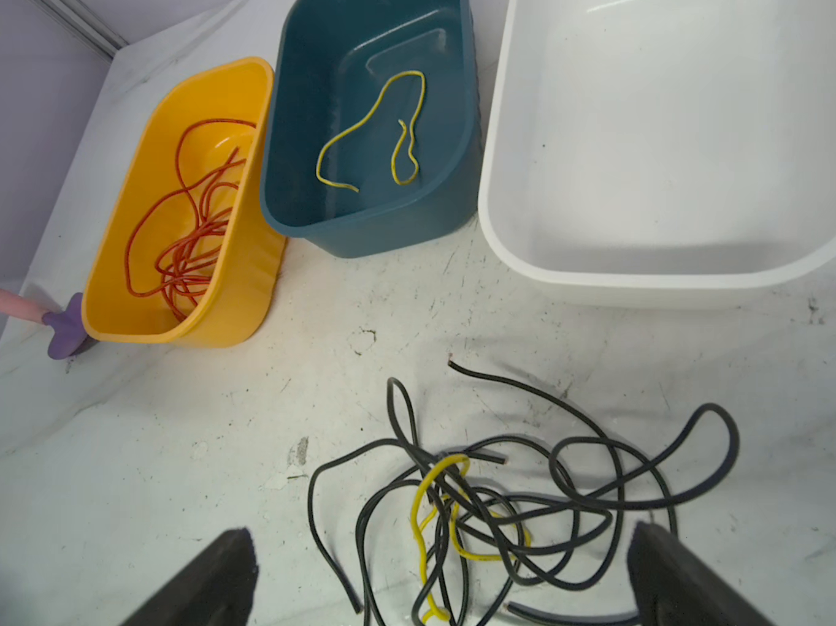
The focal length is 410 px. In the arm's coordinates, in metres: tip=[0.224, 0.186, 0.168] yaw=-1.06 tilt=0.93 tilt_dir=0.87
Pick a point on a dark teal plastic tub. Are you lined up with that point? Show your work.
Dark teal plastic tub: at (380, 18)
Spot straight below the gripper: (552, 510)
Error right in the picture ~ -0.108 m
Error up in the picture ~ 0.390 m
Picture right, in the arm's axes = (cos(yaw), sin(yaw)) = (cos(-1.06), sin(-1.06)) = (0.489, -0.872)
Picture up, in the arm's axes = (-sin(yaw), cos(yaw)) = (0.872, 0.489)
Move = error right * picture right + error up * picture up = -0.108 * (0.489, -0.872) + 0.390 * (0.872, 0.489) = (0.287, 0.285) m
Goal = tip + move = (0.224, 0.186) + (0.287, 0.285) = (0.511, 0.471) m
Distance to move = sqrt(0.287**2 + 0.285**2) = 0.404 m
Lined up (within 0.02 m)? 0.404 >= 0.02, so no
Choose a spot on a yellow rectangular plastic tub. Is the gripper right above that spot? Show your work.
Yellow rectangular plastic tub: at (229, 92)
Spot straight below the gripper: (552, 510)
Error right in the picture ~ -0.257 m
Error up in the picture ~ 0.345 m
Picture right, in the arm's axes = (cos(yaw), sin(yaw)) = (cos(-1.06), sin(-1.06)) = (0.489, -0.872)
Picture up, in the arm's axes = (-sin(yaw), cos(yaw)) = (0.872, 0.489)
Move = error right * picture right + error up * picture up = -0.257 * (0.489, -0.872) + 0.345 * (0.872, 0.489) = (0.175, 0.393) m
Goal = tip + move = (0.224, 0.186) + (0.175, 0.393) = (0.399, 0.579) m
Distance to move = sqrt(0.175**2 + 0.393**2) = 0.430 m
Lined up (within 0.02 m)? 0.430 >= 0.02, so no
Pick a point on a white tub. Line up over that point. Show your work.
White tub: at (683, 171)
Spot straight below the gripper: (552, 510)
Error right in the picture ~ 0.098 m
Error up in the picture ~ 0.177 m
Picture right, in the arm's axes = (cos(yaw), sin(yaw)) = (cos(-1.06), sin(-1.06)) = (0.489, -0.872)
Picture up, in the arm's axes = (-sin(yaw), cos(yaw)) = (0.872, 0.489)
Move = error right * picture right + error up * picture up = 0.098 * (0.489, -0.872) + 0.177 * (0.872, 0.489) = (0.202, 0.001) m
Goal = tip + move = (0.224, 0.186) + (0.202, 0.001) = (0.426, 0.187) m
Distance to move = sqrt(0.202**2 + 0.001**2) = 0.202 m
Already lined up (within 0.02 m)? 0.202 >= 0.02, so no
